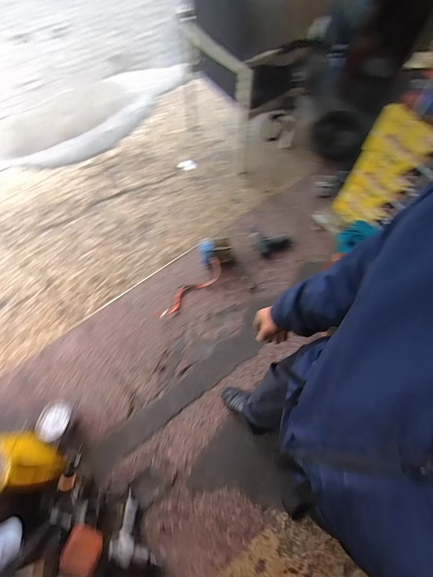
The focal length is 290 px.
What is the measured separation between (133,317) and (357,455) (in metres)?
1.340

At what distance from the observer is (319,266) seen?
1.653 meters

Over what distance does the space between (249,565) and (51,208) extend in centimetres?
201.1

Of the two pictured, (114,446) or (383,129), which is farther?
(383,129)

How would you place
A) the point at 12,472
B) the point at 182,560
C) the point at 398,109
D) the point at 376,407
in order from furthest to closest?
the point at 398,109
the point at 182,560
the point at 12,472
the point at 376,407

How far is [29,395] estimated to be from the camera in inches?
51.78

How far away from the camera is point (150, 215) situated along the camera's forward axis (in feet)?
5.897

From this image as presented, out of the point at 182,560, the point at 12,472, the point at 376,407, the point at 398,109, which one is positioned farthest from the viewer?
the point at 398,109

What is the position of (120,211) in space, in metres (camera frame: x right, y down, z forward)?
(-0.597, -0.477, 1.821)

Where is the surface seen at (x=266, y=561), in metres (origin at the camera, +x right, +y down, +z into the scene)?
(0.188, 1.036, 1.112)

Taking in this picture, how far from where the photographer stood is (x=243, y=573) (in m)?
1.096

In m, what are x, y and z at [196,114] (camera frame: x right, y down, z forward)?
(-0.142, -1.235, 2.080)

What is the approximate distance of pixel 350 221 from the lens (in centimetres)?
180.6

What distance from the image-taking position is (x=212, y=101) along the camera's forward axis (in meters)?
2.271

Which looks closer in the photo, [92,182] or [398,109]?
[398,109]

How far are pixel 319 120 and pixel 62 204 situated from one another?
1860mm

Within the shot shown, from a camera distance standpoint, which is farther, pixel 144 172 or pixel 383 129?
pixel 144 172

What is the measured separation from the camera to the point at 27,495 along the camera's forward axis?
3.596 feet

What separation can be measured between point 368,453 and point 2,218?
6.946 ft

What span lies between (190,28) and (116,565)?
2.301 meters

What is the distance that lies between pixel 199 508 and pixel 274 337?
92.1cm

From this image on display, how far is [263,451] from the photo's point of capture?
1246mm

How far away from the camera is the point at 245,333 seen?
1.419 m
